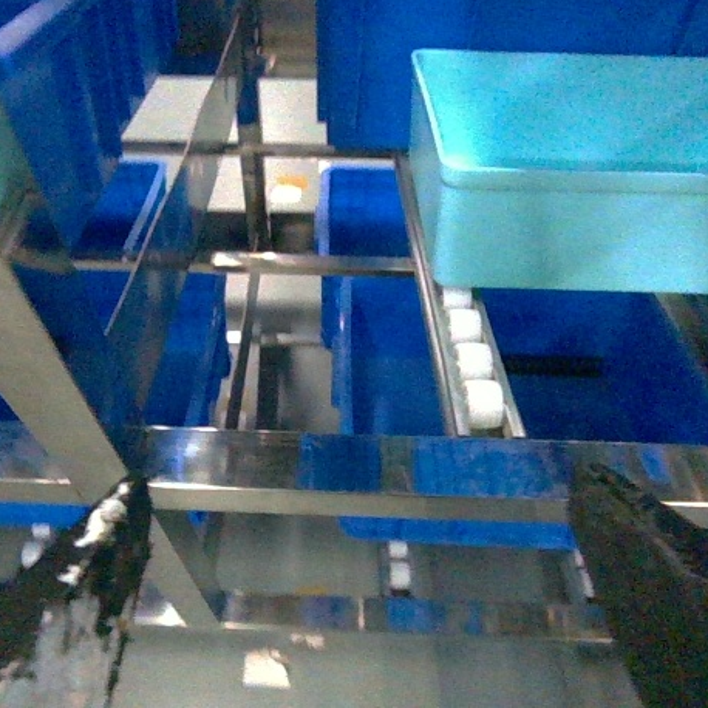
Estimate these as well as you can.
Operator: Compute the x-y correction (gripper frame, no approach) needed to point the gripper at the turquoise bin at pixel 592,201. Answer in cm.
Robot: 18.3 centimetres to the right, 5.5 centimetres down.
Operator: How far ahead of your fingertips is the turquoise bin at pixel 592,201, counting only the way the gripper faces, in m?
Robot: 0.329 metres.
